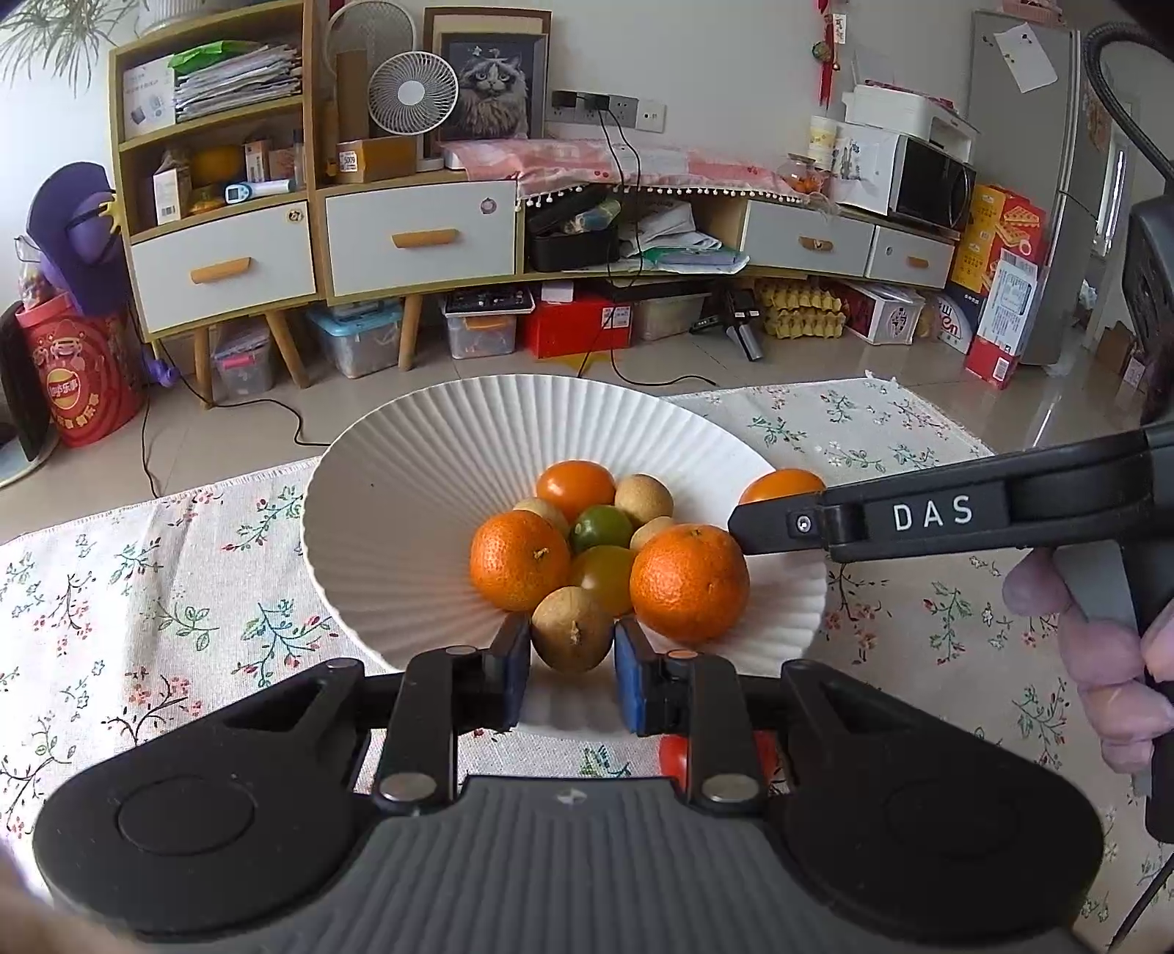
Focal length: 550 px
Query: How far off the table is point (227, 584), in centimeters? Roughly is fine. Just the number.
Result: 0
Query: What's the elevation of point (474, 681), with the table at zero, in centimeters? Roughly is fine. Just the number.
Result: 8
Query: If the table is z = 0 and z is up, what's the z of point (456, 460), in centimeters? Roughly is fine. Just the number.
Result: 3
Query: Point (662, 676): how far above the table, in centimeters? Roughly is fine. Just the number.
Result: 8
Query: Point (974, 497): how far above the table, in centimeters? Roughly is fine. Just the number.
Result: 13
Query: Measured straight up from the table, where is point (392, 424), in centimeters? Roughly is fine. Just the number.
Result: 5
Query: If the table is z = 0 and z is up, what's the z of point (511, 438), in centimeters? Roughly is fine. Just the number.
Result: 3
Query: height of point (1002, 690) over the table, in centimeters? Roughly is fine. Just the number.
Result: 0
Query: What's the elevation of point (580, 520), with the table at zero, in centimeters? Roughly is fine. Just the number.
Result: 3
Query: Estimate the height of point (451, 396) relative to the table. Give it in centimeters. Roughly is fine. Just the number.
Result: 4
